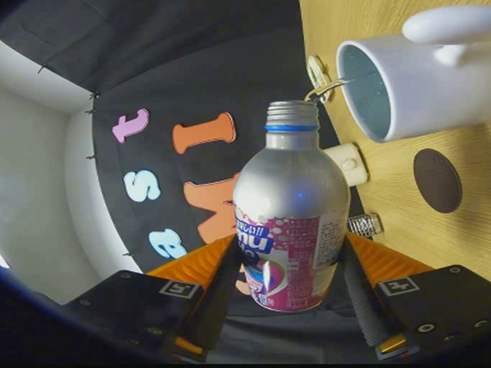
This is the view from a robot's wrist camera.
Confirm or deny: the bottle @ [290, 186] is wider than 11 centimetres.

No.

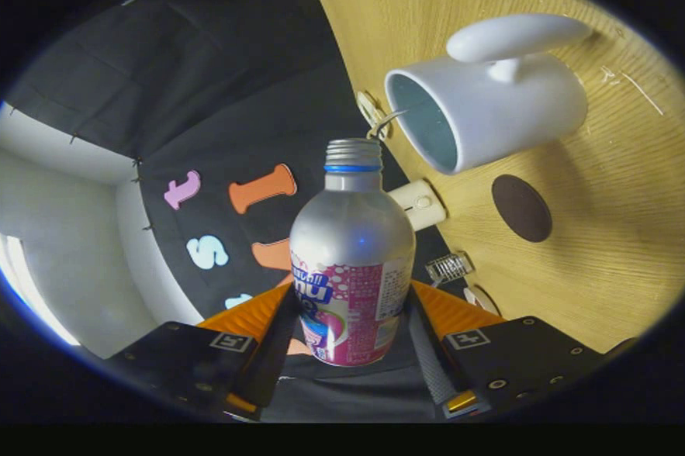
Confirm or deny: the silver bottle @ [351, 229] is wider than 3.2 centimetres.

Yes.

